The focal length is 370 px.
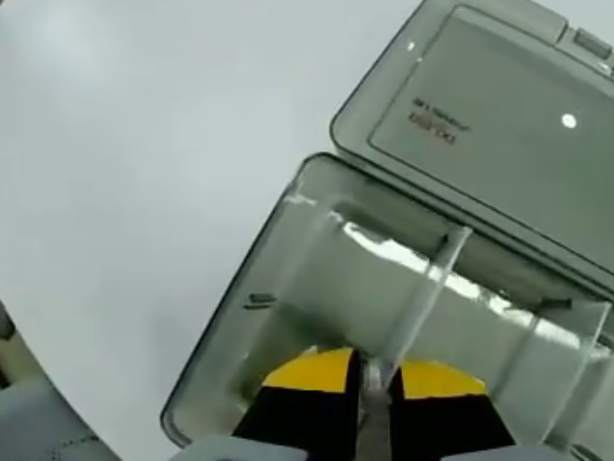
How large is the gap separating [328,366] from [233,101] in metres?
0.141

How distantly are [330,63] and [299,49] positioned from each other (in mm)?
21

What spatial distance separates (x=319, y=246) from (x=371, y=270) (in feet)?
0.080

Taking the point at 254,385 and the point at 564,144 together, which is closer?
the point at 564,144

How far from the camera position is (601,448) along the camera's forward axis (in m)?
0.090

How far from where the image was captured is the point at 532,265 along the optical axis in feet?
0.344

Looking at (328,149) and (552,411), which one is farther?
(328,149)

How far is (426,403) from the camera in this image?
0.274ft

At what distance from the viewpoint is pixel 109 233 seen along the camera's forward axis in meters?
0.186

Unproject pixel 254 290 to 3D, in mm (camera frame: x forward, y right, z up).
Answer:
(128, -19, -21)

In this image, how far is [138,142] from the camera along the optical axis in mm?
192

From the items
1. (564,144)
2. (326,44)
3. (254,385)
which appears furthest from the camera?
(326,44)

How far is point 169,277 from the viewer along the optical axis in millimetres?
172

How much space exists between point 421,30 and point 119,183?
0.581ft

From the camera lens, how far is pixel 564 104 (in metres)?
0.118

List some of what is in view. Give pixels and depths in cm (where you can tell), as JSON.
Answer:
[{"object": "clear divider", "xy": [433, 271]}, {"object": "box", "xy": [233, 316], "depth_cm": 12.3}]

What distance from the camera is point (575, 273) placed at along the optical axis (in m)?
0.097

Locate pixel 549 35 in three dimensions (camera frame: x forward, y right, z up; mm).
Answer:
(122, 109, 89)
